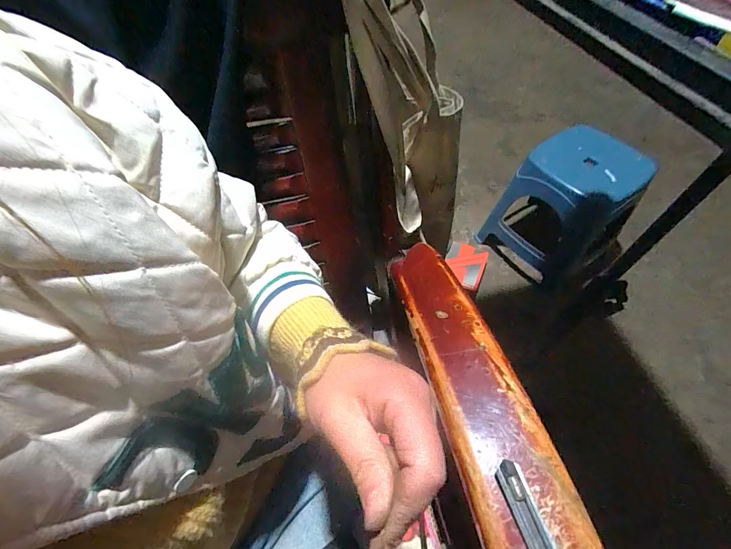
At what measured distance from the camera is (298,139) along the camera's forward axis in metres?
0.443

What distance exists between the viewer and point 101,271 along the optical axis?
145mm

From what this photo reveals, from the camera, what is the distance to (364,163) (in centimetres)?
47.3

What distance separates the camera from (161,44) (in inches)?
13.27

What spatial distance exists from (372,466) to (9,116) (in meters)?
0.207

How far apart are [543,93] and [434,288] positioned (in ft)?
5.280

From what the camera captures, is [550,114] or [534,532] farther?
[550,114]

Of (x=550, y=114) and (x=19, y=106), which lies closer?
(x=19, y=106)

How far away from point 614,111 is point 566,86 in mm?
250

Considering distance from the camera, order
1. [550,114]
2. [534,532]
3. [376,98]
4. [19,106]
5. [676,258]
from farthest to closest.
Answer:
[550,114], [676,258], [376,98], [534,532], [19,106]

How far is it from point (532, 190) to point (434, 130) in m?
0.562

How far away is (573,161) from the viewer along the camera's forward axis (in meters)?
0.873

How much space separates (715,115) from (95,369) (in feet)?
1.279

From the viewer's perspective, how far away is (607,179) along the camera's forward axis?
0.832 meters

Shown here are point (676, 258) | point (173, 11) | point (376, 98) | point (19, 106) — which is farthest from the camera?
point (676, 258)

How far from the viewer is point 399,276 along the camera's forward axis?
481 millimetres

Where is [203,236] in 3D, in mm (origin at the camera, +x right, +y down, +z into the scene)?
(-98, -23, 207)

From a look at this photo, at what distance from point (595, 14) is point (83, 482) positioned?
1.495 ft

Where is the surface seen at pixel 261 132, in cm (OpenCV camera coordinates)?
(-12.8, -17.4, 42.0)

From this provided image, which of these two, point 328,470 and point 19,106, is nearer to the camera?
point 19,106

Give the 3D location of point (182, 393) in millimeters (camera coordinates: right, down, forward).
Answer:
(-106, 68, 197)

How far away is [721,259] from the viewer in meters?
1.047

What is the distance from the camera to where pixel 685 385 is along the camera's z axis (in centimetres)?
84.6
